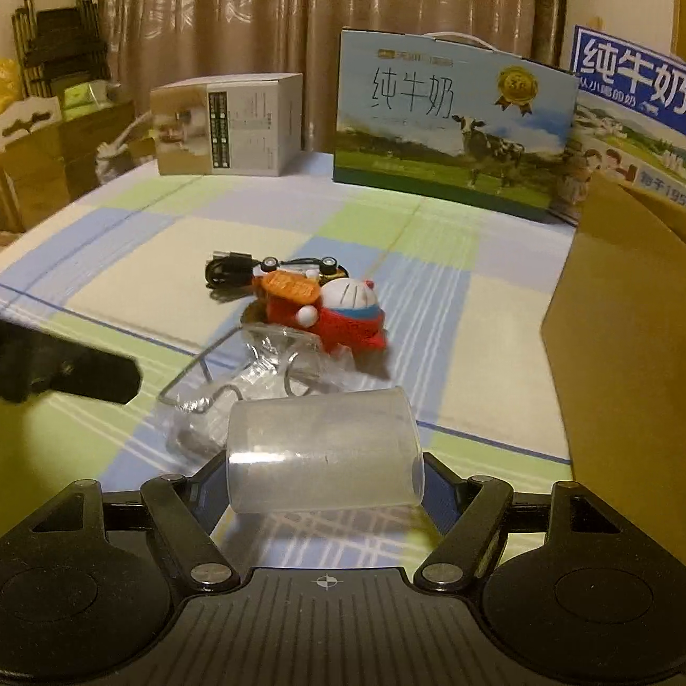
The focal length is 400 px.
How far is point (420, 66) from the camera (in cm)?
32.5
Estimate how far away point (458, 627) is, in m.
0.045
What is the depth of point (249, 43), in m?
1.063
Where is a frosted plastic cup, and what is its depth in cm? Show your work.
Location: (334, 451)
Opposite edges: (228, 456), (420, 445)
Span in the image = √((420 - 228)² + (456 - 445)²) = 192 px
Real span ≈ 6.3 cm
Depth = focal length · real span / span in the image = 400 · 6.3 / 192 = 13.1 cm
